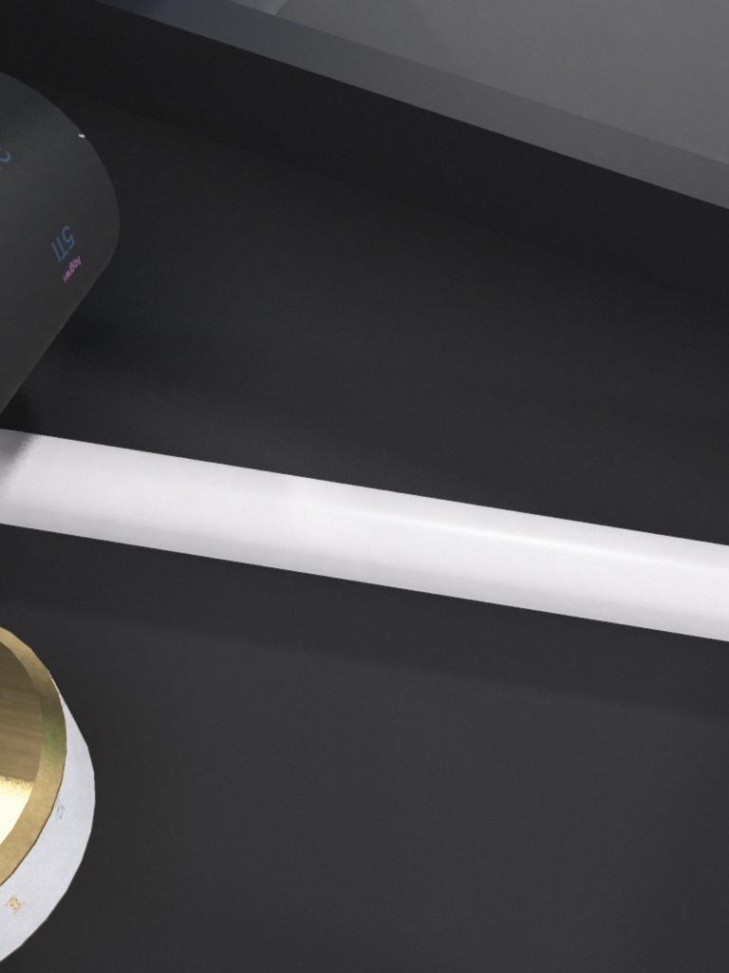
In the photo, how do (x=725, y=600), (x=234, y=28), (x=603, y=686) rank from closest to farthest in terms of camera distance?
(x=234, y=28), (x=725, y=600), (x=603, y=686)

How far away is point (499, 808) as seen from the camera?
367mm

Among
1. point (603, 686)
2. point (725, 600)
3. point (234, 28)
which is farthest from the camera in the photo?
point (603, 686)

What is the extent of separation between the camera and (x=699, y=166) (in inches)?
12.25

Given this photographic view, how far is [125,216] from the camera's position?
0.384 metres

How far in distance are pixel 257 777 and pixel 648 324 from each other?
0.543ft

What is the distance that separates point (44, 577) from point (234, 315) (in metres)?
0.090

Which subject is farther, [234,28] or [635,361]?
[635,361]

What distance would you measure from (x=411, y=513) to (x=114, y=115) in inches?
5.69

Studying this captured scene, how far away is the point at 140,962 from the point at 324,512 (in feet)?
0.428

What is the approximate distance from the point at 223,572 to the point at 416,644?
0.056 meters

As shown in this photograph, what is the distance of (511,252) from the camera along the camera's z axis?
38.3cm

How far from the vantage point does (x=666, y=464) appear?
0.377m

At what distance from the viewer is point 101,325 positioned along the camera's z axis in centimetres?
38.0

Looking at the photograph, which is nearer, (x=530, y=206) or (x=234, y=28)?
(x=234, y=28)

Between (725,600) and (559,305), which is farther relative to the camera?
(559,305)

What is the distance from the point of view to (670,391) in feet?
1.243

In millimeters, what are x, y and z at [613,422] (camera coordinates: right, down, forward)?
(69, -18, 378)

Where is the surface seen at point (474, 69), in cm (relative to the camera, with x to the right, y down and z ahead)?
(3.2, -12.0, 39.1)

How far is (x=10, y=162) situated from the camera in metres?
0.294

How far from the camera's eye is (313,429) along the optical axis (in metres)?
0.377

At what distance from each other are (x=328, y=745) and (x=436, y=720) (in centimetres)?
3.0

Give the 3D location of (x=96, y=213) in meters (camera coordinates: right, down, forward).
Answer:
(-0.062, -0.063, 0.315)
